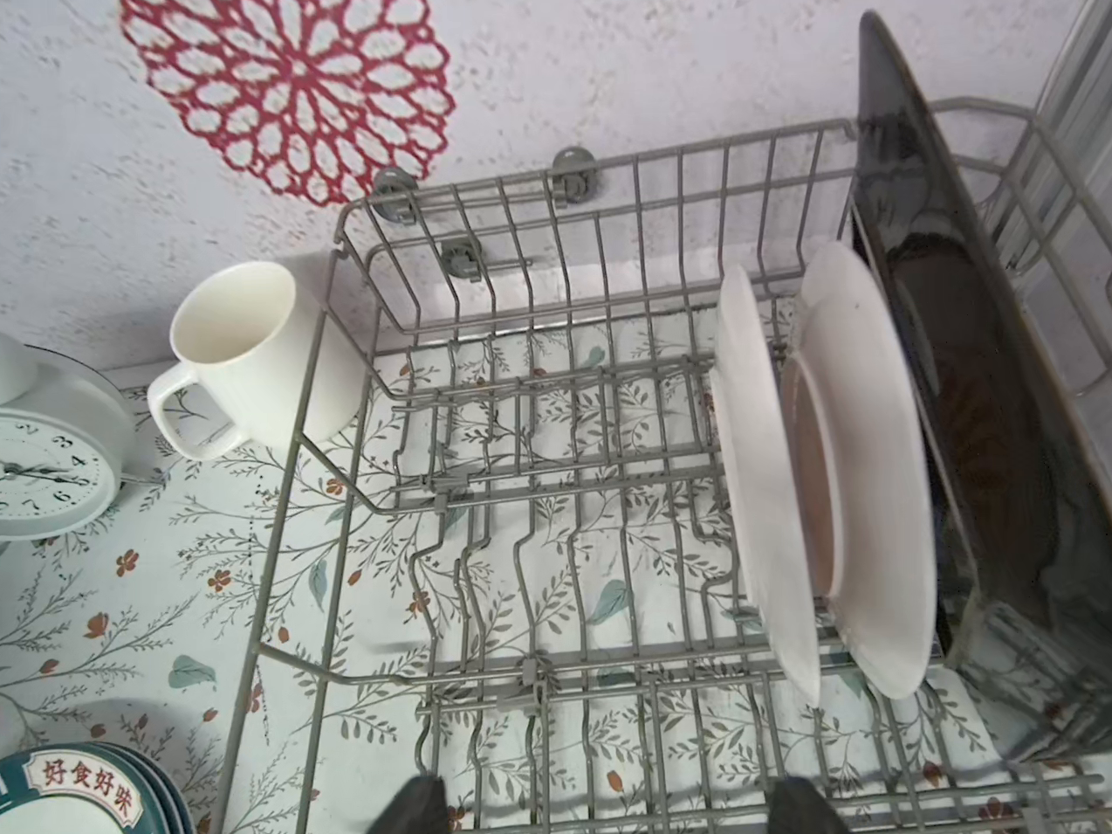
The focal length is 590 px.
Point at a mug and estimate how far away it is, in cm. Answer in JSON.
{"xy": [245, 320], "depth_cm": 38.6}
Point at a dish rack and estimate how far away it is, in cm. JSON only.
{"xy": [537, 287], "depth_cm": 45.2}
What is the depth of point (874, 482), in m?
0.193
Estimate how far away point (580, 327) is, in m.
0.440
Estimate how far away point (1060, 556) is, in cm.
12.5
